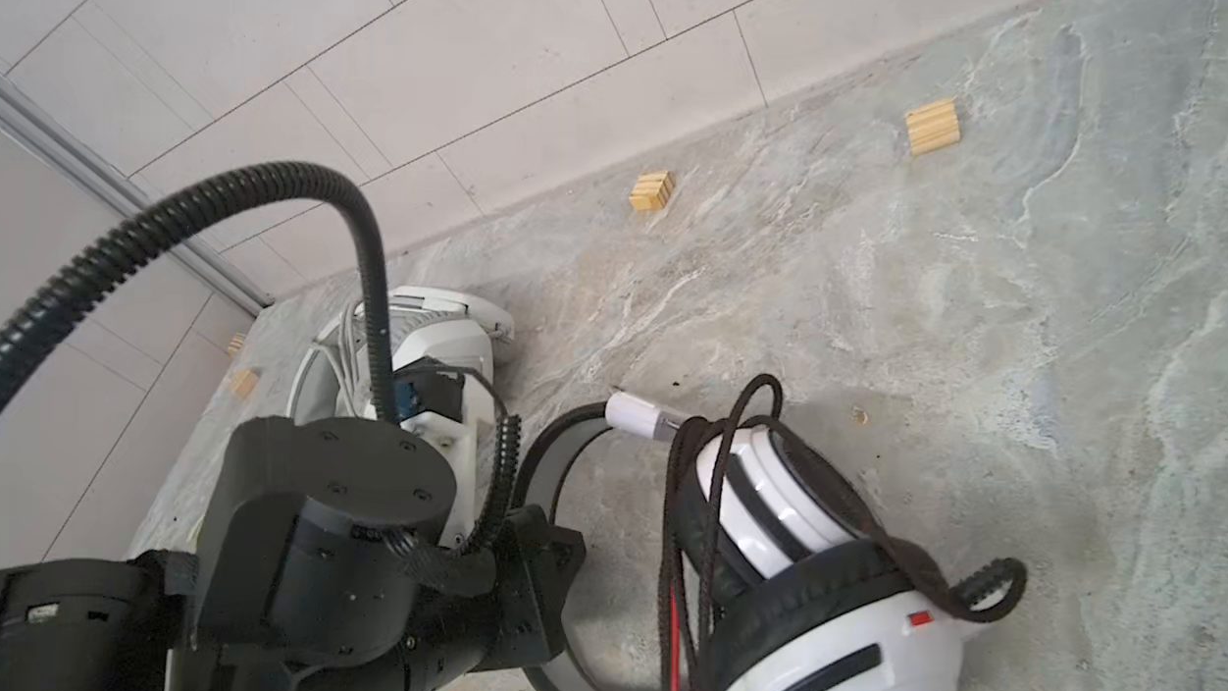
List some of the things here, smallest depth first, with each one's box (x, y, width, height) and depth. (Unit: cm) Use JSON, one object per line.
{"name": "small wooden block", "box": [906, 98, 54, 57], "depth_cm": 44.0}
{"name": "small wooden block", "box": [630, 171, 45, 41], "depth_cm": 56.1}

